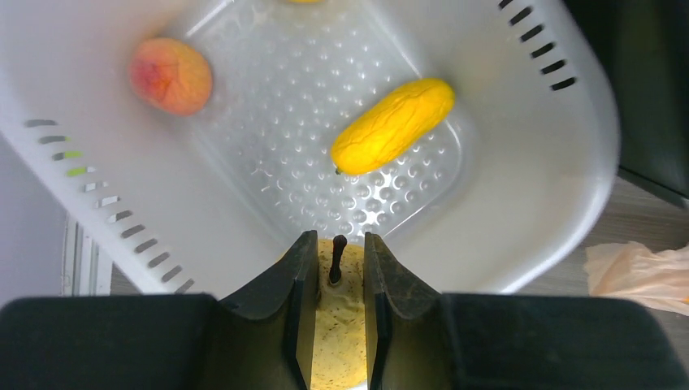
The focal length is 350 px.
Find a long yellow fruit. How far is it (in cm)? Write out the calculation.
Position in the image: (392, 124)
Opposite edges: (337, 170), (446, 82)
Size in pixels = sqrt((446 - 337)^2 + (170 - 82)^2) = 140 px
Physical size ≈ 12.2 cm
Depth = focal length * physical size / size in pixels = 350 * 12.2 / 140 = 30.5 cm
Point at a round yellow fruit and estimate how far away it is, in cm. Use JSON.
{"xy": [339, 353], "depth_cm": 14.5}
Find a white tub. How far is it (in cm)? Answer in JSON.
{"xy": [536, 163], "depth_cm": 24.6}
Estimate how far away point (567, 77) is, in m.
0.20
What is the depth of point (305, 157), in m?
0.35
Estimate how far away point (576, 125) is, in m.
0.21
